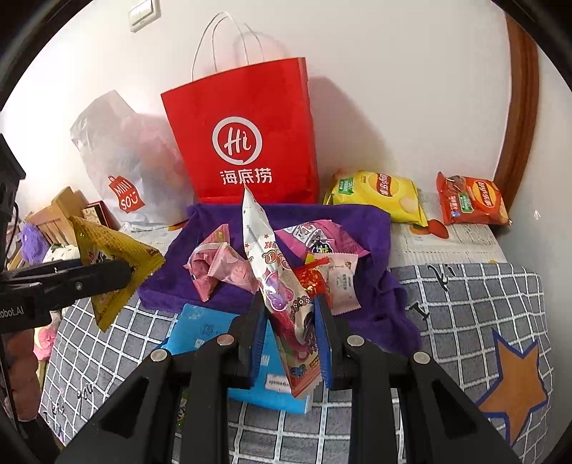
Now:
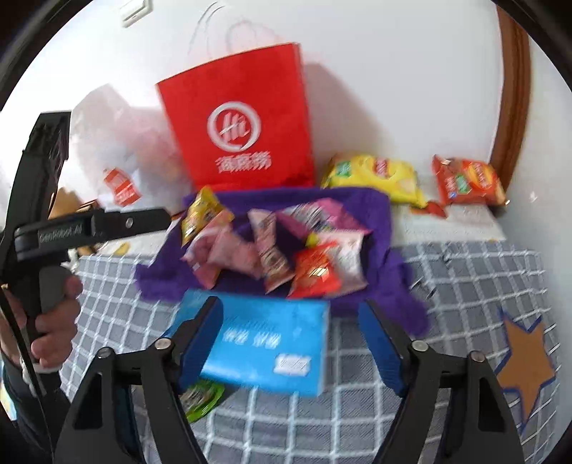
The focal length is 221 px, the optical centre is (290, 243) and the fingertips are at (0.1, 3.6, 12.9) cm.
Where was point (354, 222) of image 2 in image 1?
[352, 243]
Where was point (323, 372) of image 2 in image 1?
[311, 390]
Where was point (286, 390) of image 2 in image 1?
[275, 405]
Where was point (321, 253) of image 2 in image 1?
[317, 273]
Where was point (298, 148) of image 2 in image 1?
[300, 164]
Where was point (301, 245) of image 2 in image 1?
[298, 264]
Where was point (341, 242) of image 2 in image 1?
[338, 262]
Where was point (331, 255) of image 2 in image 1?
[328, 275]
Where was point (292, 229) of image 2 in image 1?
[291, 247]
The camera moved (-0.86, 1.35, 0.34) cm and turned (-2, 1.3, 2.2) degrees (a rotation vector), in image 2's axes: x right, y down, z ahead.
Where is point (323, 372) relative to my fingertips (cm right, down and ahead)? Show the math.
Same point in image 1: (311, 390)
Lens distortion: significant, but it mostly cancels in the depth
Corrected for the turn = (311, 390) rotated by (2, -1.3, -2.2) degrees = (311, 378)
Disparity in x = 311 - 323 = -12 px
Pixels from centre = 311 - 290 = 21 px
Depth = (focal length * move right - pixels from centre * move ahead) / disparity = (221 * (-0.86) - 21 * 0.34) / (-12) = (-190.06 - 7.14) / (-12) = -197.2 / (-12) = 16.4 cm
Right of the camera ≈ 2.8 cm
Down from the camera ≈ 11.1 cm
Offset = (right, down, depth) - fingertips = (2.8, 11.1, 16.4) - (0.1, 3.6, 12.9) = (2.7, 7.5, 3.5) cm
If I closed now, would that point be between the fingertips? no
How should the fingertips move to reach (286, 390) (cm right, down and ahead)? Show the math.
Same point in image 1: (275, 405)
Lens distortion: too large to triangulate
Depth ≈ 14.8 cm
Right of the camera ≈ -0.3 cm
Down from the camera ≈ 11.8 cm
Offset = (right, down, depth) - fingertips = (-0.3, 11.8, 14.8) - (0.1, 3.6, 12.9) = (-0.4, 8.2, 1.9) cm
If I closed now, would that point be between the fingertips? no
